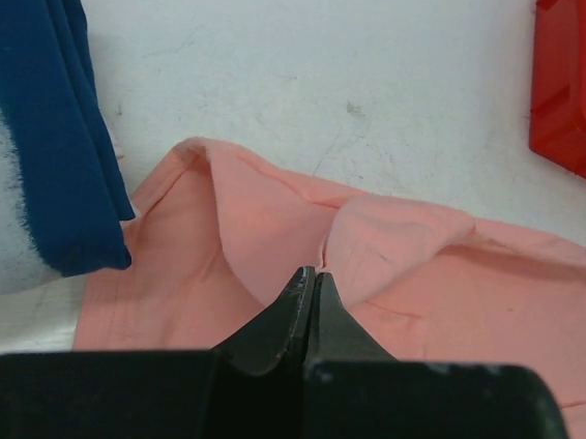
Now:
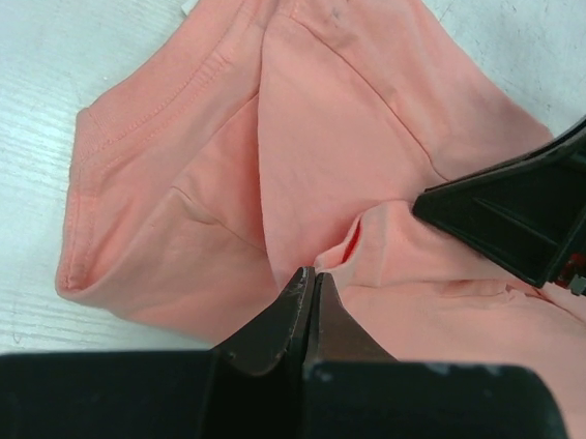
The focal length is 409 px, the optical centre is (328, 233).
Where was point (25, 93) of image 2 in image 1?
out of view
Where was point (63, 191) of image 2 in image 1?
out of view
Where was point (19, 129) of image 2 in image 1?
out of view
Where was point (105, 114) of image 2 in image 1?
out of view
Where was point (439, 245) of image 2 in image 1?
out of view
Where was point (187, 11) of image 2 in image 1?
hidden
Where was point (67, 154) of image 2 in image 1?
out of view
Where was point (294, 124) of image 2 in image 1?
hidden
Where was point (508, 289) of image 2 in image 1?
hidden
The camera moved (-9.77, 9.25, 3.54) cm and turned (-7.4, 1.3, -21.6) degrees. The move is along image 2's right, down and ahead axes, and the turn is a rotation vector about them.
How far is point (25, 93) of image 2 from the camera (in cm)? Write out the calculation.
Match in image 1: out of view, so can't triangulate
Depth by eye: about 17.5 cm
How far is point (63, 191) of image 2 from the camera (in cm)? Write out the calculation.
Match in image 1: out of view, so can't triangulate
Depth by eye: about 18.1 cm
